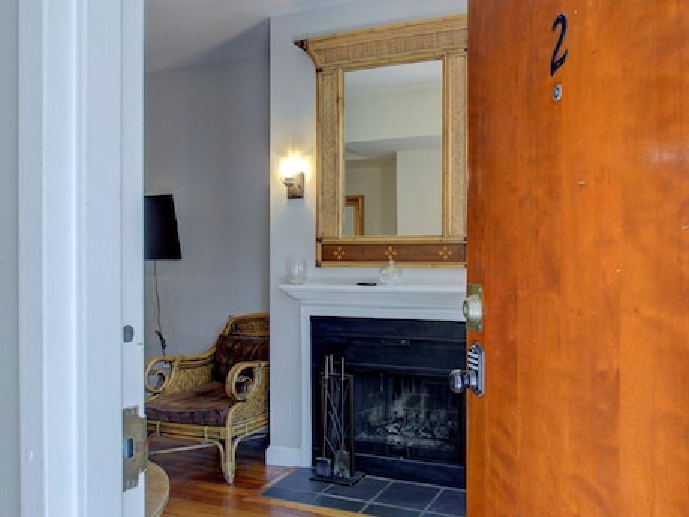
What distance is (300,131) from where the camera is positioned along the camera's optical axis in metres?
3.79

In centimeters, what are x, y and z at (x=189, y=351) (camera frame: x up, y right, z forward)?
(-74, -124, 470)

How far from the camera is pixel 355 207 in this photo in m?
3.66

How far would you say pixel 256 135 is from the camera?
442cm

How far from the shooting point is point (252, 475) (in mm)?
3553

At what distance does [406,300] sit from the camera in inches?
134

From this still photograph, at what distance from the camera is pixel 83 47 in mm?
623

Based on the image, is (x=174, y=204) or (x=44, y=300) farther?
(x=174, y=204)

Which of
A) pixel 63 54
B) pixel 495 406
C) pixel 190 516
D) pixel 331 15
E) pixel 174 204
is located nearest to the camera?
pixel 63 54

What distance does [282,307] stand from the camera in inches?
149

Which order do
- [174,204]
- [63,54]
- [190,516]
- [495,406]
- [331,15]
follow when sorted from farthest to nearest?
[174,204], [331,15], [190,516], [495,406], [63,54]

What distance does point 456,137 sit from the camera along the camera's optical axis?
338 centimetres

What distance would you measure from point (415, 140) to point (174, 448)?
98.6 inches

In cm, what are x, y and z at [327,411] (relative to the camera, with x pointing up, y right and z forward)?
(-93, -11, 357)

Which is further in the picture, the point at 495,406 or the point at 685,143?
the point at 495,406

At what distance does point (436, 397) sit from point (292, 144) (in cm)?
181

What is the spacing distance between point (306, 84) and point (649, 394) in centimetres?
334

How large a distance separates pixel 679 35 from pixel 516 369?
59cm

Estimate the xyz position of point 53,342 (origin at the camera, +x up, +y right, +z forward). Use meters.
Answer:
(-0.09, -0.31, 0.62)

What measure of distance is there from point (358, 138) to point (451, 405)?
1697mm

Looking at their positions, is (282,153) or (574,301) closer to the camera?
(574,301)

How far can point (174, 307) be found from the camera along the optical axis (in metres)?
4.76

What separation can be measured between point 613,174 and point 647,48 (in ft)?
0.53
